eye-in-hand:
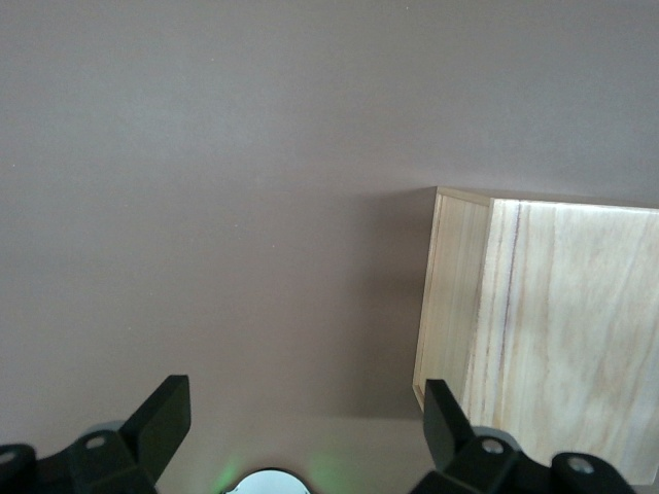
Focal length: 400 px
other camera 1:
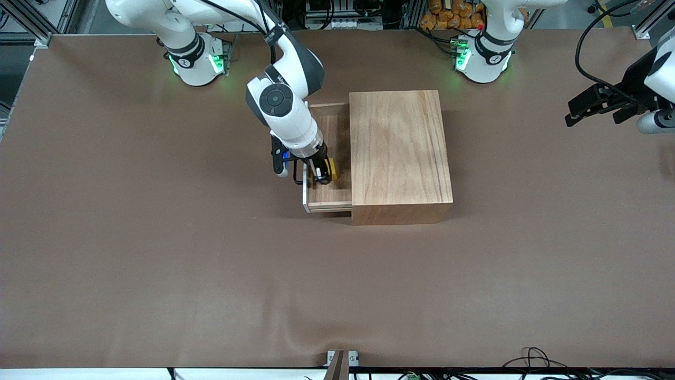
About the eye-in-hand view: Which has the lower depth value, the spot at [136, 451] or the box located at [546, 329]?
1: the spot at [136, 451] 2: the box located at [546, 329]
1
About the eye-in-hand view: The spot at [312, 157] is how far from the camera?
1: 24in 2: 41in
1
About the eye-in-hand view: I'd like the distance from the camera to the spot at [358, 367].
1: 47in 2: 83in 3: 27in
3
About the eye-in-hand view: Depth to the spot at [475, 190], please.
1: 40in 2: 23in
2
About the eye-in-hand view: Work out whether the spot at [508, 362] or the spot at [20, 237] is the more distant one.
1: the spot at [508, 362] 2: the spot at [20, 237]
2
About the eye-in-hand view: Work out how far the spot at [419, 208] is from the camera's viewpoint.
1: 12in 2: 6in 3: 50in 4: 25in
4
